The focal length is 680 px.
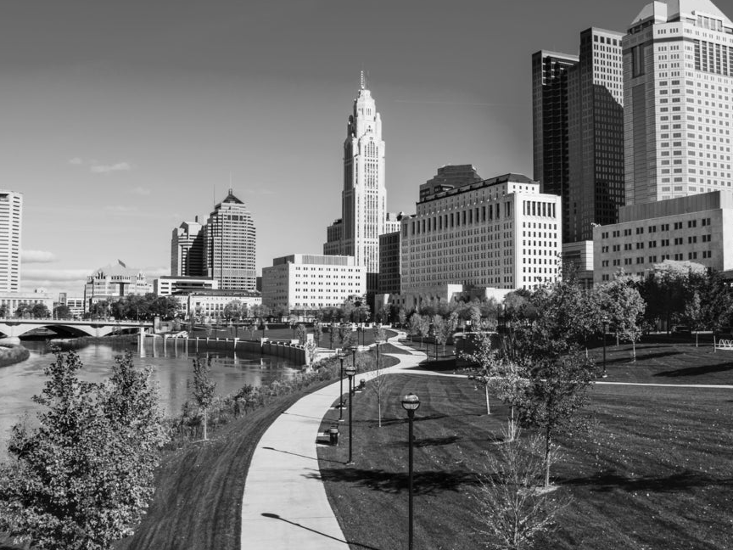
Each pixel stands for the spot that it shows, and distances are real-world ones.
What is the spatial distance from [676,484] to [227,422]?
112 ft

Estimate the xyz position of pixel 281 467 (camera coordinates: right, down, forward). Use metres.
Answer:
(-4.05, 9.13, 32.30)

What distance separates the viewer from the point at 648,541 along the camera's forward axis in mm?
21819

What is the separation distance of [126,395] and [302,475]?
887 cm

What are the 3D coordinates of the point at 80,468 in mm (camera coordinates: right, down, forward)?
(-8202, 5534, 19365)

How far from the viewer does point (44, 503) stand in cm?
1944

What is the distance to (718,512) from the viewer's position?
23358 millimetres

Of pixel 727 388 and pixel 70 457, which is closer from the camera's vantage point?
pixel 70 457

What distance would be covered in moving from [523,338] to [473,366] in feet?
164

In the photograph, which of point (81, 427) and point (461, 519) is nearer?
point (81, 427)

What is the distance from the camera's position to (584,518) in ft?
78.6

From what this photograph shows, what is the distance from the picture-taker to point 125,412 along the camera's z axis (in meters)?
29.9

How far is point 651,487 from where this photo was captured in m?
26.0

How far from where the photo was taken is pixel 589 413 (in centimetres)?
3800

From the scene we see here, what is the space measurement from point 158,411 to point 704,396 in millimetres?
34398

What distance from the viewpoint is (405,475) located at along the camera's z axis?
30.7 meters

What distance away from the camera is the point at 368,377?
70.1 metres

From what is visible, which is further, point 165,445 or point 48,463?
point 165,445

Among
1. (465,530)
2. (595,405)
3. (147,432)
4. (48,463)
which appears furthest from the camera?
(595,405)

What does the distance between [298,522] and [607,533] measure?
10554 mm

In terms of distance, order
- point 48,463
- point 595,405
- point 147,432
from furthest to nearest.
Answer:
point 595,405 > point 147,432 > point 48,463

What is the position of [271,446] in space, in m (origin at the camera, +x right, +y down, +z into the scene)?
(-5.14, 9.25, 36.59)

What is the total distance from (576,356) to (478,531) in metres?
8.67
